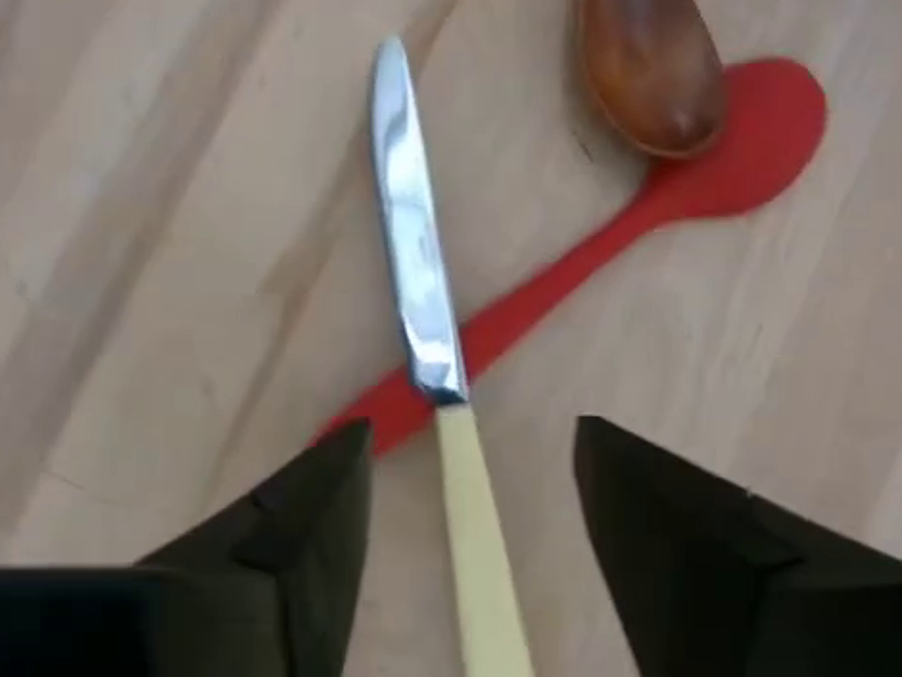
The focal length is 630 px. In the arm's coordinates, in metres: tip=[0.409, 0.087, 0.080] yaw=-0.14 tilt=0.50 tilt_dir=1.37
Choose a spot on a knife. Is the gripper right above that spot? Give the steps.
Knife: at (432, 371)
Where the gripper would land: (439, 436)
Gap right in the image ≈ -0.003 m
Gap up in the image ≈ 0.018 m
Image right, in the arm's axes = (cos(yaw), sin(yaw)) = (cos(-0.14), sin(-0.14)) = (0.990, -0.140)
Image up, in the arm's axes = (-sin(yaw), cos(yaw)) = (0.140, 0.990)
Move = gap right × image right + gap up × image up = -0.003 × (0.990, -0.140) + 0.018 × (0.140, 0.990) = (0.000, 0.018) m
Target = tip + move = (0.409, 0.087) + (0.000, 0.018) = (0.409, 0.105) m
Length of the move = √(0.000² + 0.018²) = 0.018 m
Lined up (within 0.02 m)? 0.018 < 0.02, so yes
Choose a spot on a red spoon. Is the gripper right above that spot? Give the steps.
Red spoon: at (638, 229)
Where the gripper would land: (439, 436)
Gap right in the image ≈ 0.060 m
Gap up in the image ≈ 0.061 m
Image right, in the arm's axes = (cos(yaw), sin(yaw)) = (cos(-0.14), sin(-0.14)) = (0.990, -0.140)
Image up, in the arm's axes = (-sin(yaw), cos(yaw)) = (0.140, 0.990)
Move = gap right × image right + gap up × image up = 0.060 × (0.990, -0.140) + 0.061 × (0.140, 0.990) = (0.068, 0.052) m
Target = tip + move = (0.409, 0.087) + (0.068, 0.052) = (0.477, 0.139) m
Length of the move = √(0.068² + 0.052²) = 0.086 m
Lined up (within 0.02 m)? 0.086 ≥ 0.02, so no
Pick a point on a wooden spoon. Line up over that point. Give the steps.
Wooden spoon: at (651, 68)
Where the gripper would land: (439, 436)
Gap right in the image ≈ 0.061 m
Gap up in the image ≈ 0.106 m
Image right, in the arm's axes = (cos(yaw), sin(yaw)) = (cos(-0.14), sin(-0.14)) = (0.990, -0.140)
Image up, in the arm's axes = (-sin(yaw), cos(yaw)) = (0.140, 0.990)
Move = gap right × image right + gap up × image up = 0.061 × (0.990, -0.140) + 0.106 × (0.140, 0.990) = (0.075, 0.096) m
Target = tip + move = (0.409, 0.087) + (0.075, 0.096) = (0.484, 0.183) m
Length of the move = √(0.075² + 0.096²) = 0.122 m
Lined up before moving (within 0.02 m)? 0.122 ≥ 0.02, so no
